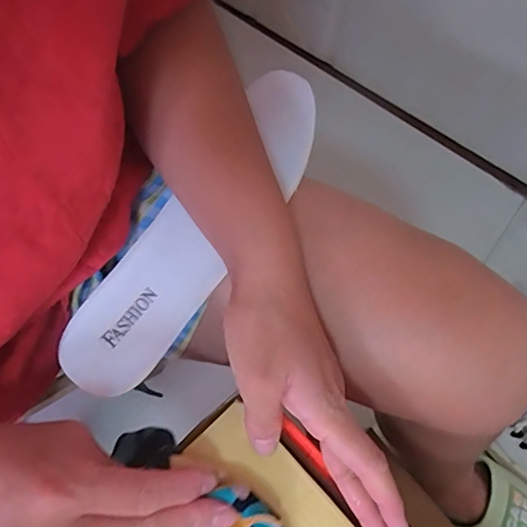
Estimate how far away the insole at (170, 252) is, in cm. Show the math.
Edge pixels: (310, 87), (80, 388)
True size ≈ 24.5 cm
Size in pixels = √((310 - 80)² + (388 - 87)²) = 379 px
Focal length ≈ 500 px
Distance = focal length · true size / size in pixels = 500 · 24.5 / 379 = 32.3 cm
